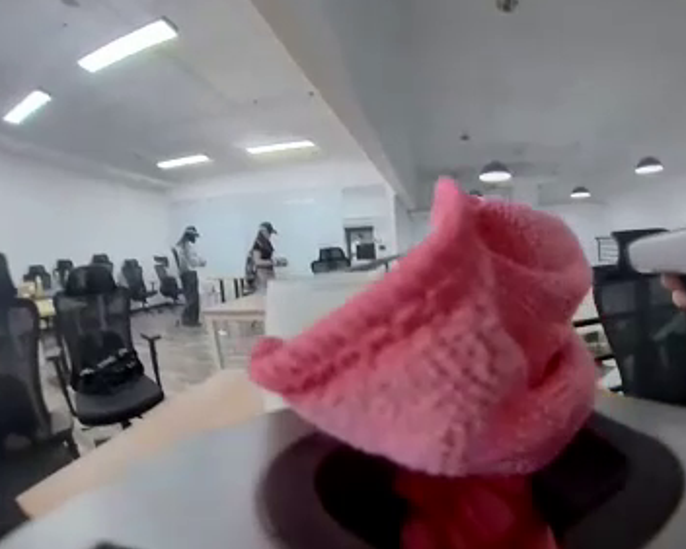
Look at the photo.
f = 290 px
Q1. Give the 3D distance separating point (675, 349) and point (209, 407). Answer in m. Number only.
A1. 1.5

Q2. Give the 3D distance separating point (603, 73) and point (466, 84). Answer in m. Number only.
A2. 1.8

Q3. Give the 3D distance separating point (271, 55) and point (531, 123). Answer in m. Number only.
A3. 4.0

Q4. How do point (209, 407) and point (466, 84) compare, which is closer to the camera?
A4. point (209, 407)

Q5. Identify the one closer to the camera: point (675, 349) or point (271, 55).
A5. point (675, 349)

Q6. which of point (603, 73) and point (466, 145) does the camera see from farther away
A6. point (466, 145)

